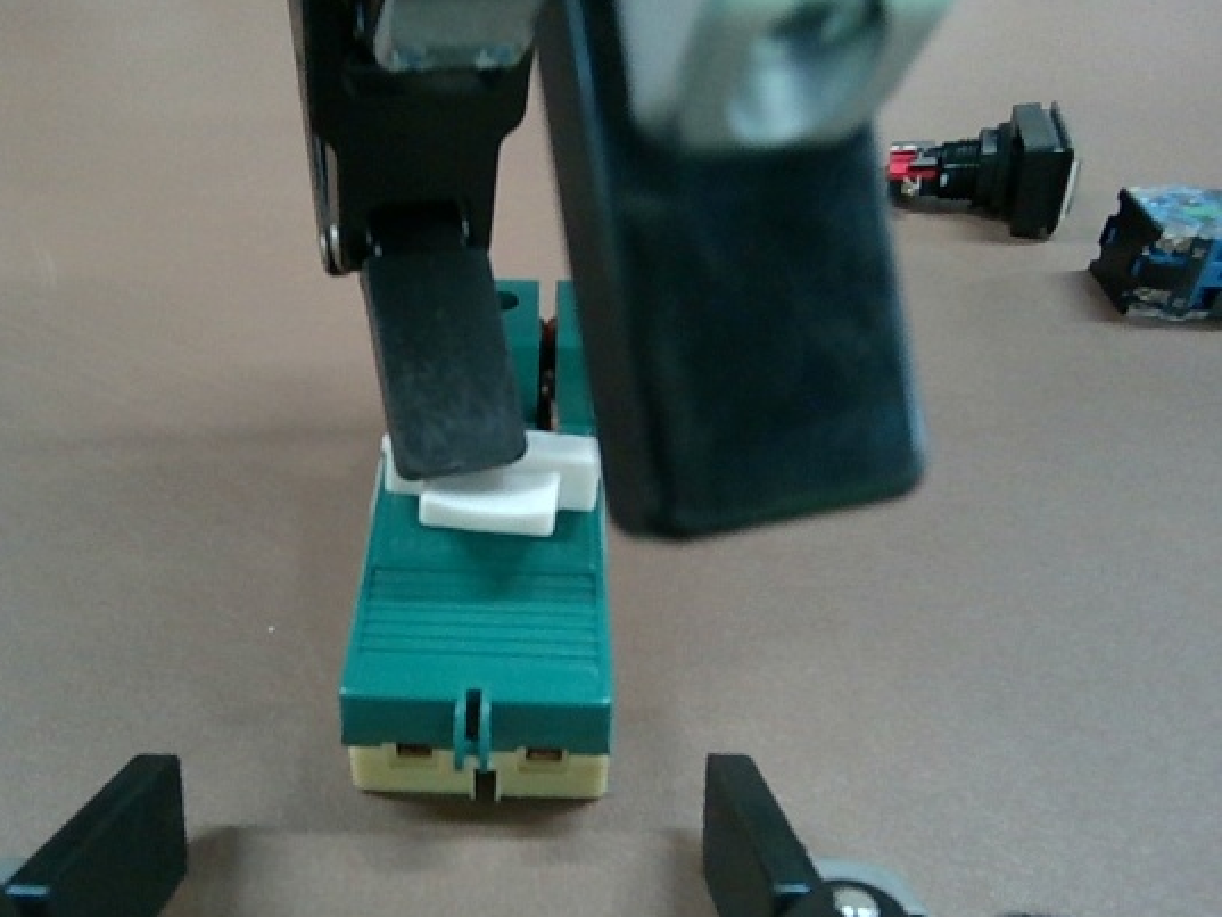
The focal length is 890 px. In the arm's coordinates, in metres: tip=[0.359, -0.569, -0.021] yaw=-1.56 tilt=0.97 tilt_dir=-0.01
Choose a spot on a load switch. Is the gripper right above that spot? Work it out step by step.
Load switch: at (481, 624)
Where the gripper would land: (445, 807)
Error right in the picture ≈ 0.007 m
Error up in the picture ≈ 0.009 m
Picture right, in the arm's axes = (cos(yaw), sin(yaw)) = (cos(-1.56), sin(-1.56)) = (0.011, -1.000)
Picture up, in the arm's axes = (-sin(yaw), cos(yaw)) = (1.000, 0.011)
Move = error right × picture right + error up × picture up = 0.007 × (0.011, -1.000) + 0.009 × (1.000, 0.011) = (0.009, -0.007) m
Goal = tip + move = (0.359, -0.569) + (0.009, -0.007) = (0.368, -0.576) m
Length of the move = √(0.009² + (-0.007)²) = 0.011 m
Lined up (within 0.02 m)? 0.011 < 0.02, so yes
